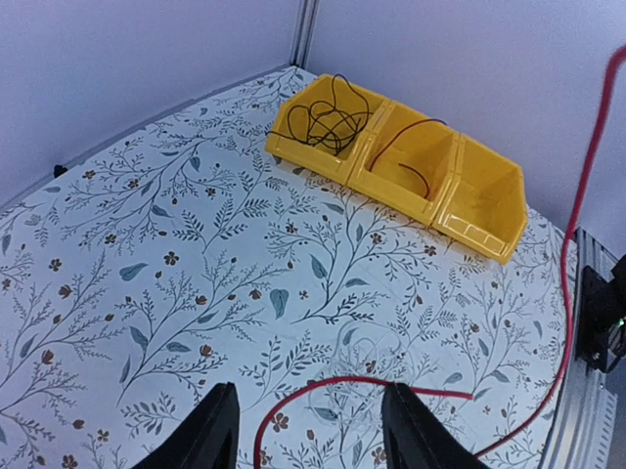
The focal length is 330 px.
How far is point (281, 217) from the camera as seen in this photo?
1.316 ft

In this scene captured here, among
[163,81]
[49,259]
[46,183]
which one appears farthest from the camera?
[163,81]

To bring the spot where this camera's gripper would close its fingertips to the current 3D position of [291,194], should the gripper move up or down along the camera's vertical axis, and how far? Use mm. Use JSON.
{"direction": "up", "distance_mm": 97}

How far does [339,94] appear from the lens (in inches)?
19.63

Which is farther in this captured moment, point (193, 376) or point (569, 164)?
point (569, 164)

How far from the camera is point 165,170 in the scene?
416mm

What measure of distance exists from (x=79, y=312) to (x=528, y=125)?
73.3 cm

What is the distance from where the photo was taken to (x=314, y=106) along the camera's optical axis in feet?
1.580

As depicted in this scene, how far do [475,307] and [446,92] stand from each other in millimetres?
422

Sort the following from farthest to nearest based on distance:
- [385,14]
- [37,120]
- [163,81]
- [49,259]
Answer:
[385,14], [163,81], [37,120], [49,259]

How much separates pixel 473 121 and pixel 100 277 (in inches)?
25.92

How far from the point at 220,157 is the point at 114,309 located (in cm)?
25.1

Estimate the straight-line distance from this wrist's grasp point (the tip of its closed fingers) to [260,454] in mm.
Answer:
203

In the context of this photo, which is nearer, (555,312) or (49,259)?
(49,259)

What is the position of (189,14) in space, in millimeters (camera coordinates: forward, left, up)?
(430, 191, 343)

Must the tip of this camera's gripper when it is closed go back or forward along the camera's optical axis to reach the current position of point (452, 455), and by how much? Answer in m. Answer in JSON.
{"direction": "back", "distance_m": 0.040}

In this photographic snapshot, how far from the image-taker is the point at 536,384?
0.313 metres

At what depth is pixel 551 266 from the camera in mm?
443

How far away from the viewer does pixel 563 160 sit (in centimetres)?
49.4

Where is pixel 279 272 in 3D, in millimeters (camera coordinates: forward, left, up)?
(354, 33, -45)

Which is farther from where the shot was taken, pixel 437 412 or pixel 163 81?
pixel 163 81

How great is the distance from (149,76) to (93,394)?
452 millimetres

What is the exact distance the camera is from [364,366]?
0.995 feet

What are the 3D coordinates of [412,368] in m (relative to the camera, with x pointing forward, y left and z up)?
(0.309, -0.104, -0.141)

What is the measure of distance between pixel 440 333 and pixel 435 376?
5.2cm

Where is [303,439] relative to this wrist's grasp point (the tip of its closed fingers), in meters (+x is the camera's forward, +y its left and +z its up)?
(0.157, 0.006, -0.130)

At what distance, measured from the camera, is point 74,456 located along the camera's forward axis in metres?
0.192
